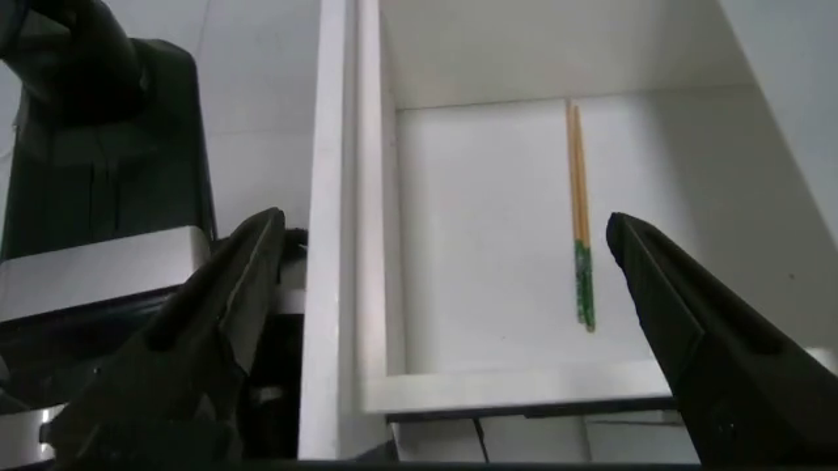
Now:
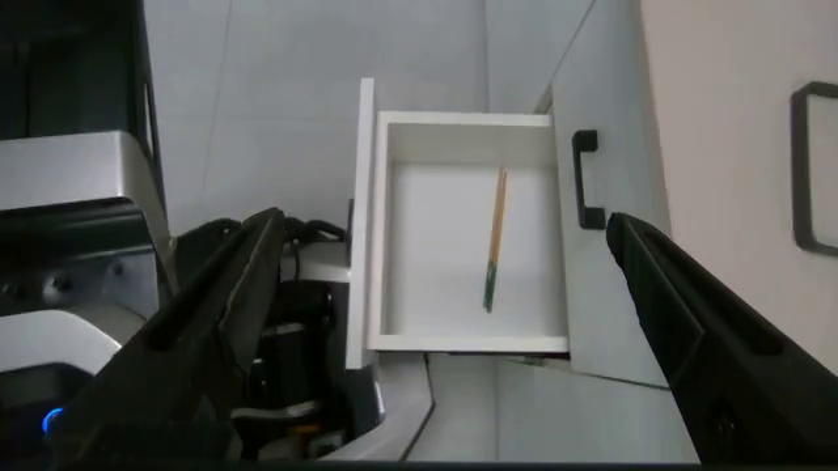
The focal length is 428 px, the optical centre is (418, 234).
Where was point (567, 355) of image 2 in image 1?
hidden
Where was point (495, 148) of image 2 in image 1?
[562, 48]
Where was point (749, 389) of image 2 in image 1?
on the gripper
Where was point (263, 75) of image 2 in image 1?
[242, 89]
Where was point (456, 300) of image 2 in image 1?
[526, 310]
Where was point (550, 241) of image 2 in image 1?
[673, 198]
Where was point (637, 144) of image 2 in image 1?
out of view
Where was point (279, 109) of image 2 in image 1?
[260, 123]
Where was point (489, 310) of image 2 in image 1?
[590, 327]
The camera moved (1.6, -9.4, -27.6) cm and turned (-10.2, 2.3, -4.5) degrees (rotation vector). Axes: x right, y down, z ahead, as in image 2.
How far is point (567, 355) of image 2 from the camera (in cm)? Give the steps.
In image 1: hidden, so can't triangulate
Estimated depth ≈ 51.8 cm
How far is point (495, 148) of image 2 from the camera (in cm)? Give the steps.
In image 1: (562, 48)
Lens distortion: small
Corrected for the turn = (562, 48) rotated by (10.2, -2.3, 4.5) degrees = (575, -35)
Disparity in y = -35 - 148 = -183 px
Pixels from centre = -35 - 234 = -269 px
Depth = (focal length * move down - pixels from centre * move ahead) / disparity = (428 * (-9.4) - (-269) * (-27.6)) / (-183) = (-4023.2 - 7424.4) / (-183) = -11447.6 / (-183) = 62.6 cm
